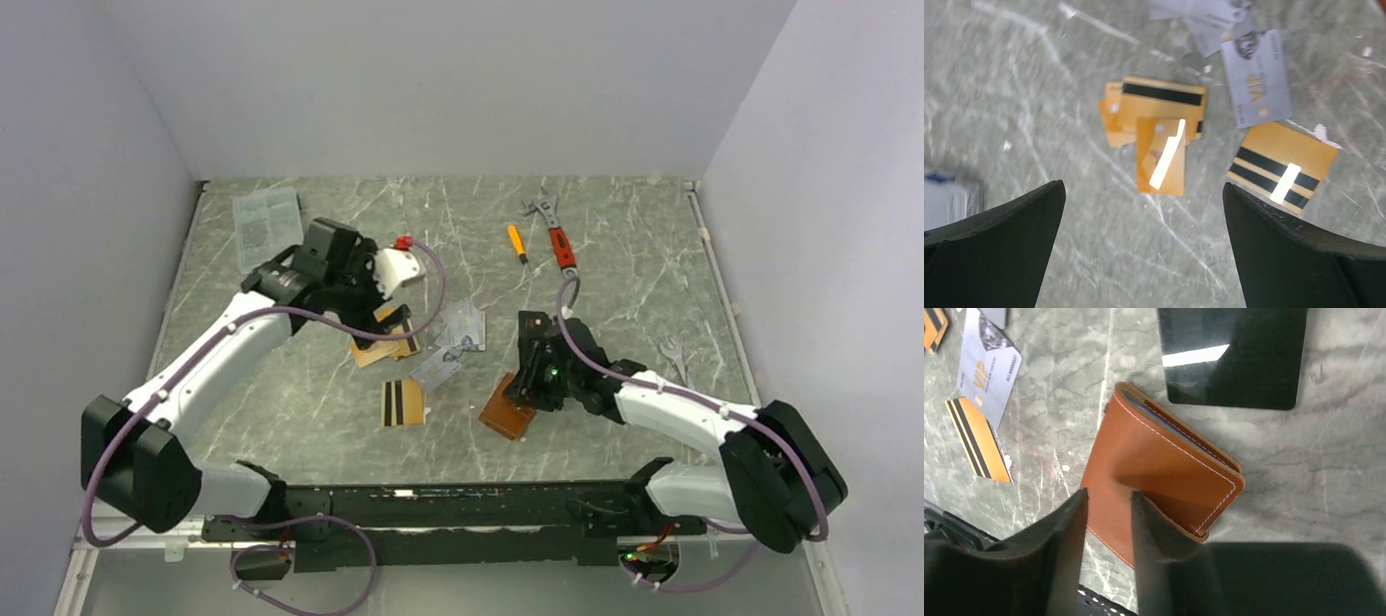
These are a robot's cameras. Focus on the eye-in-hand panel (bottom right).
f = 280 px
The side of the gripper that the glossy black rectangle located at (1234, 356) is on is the right.
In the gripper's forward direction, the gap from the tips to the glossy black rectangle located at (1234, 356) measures 0.02 m.
